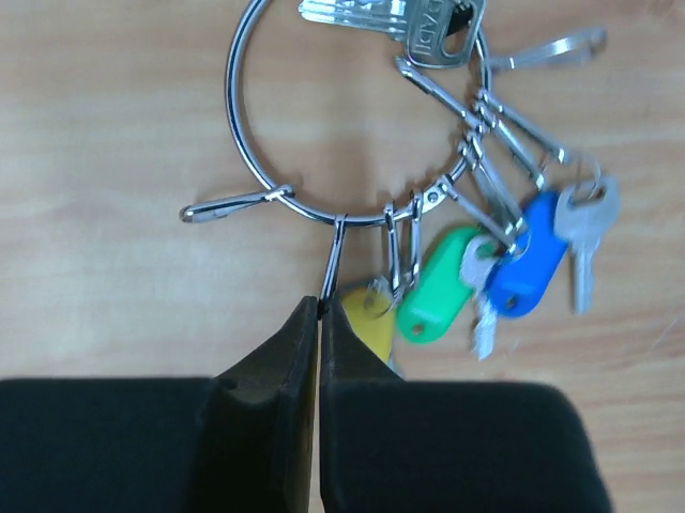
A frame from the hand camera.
How far does the silver key at <434, 32> lie from the point of view of this shot? Round it.

13 centimetres

So how much further back is point <379, 182> than point <107, 457>, then? Round it.

11 centimetres

How far is point <453, 61> from where the picture was taken? Round it.

13 centimetres

What depth does the camera see point <639, 106> at? Round it.

14 centimetres

please estimate depth for point <147, 368>
Round it.

17 centimetres

Give me the direct distance from the silver key at <434, 32> to point <147, 368>. Round it.

16 centimetres

depth from camera for point <210, 275>
Round it.

15 centimetres

Find the depth of point <451, 355>. Round it.

17 centimetres

